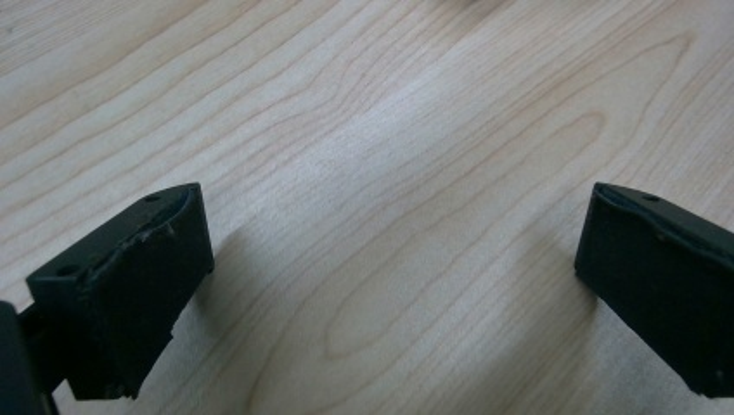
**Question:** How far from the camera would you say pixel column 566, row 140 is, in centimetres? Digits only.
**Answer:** 10.9

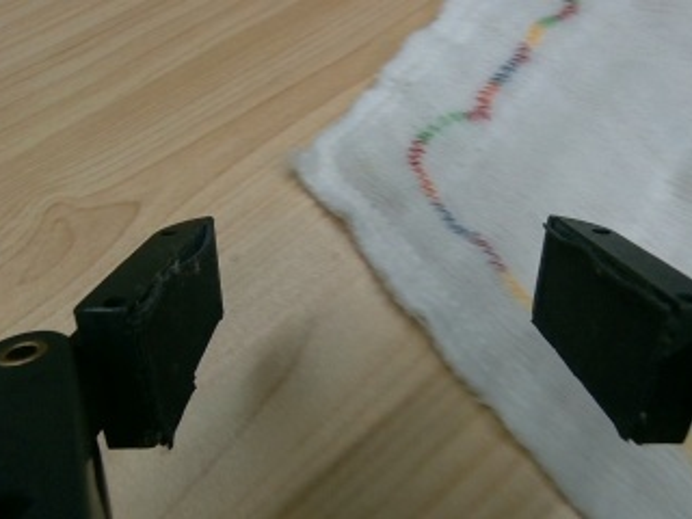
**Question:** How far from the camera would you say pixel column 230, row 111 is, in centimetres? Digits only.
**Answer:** 15.4

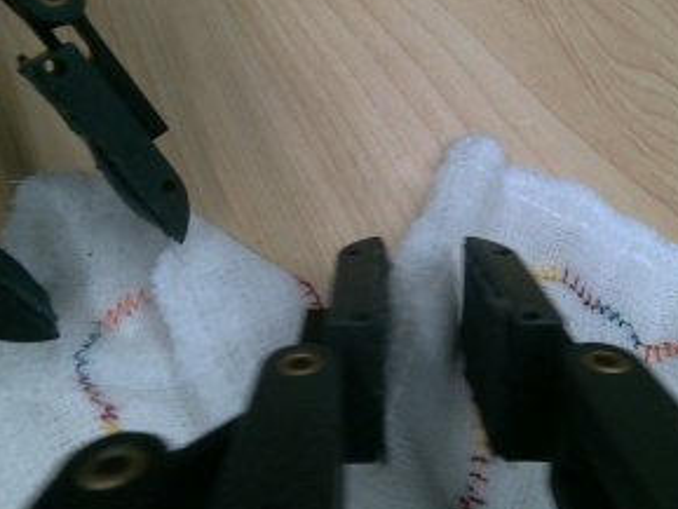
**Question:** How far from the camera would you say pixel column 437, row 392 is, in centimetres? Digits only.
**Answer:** 8.9

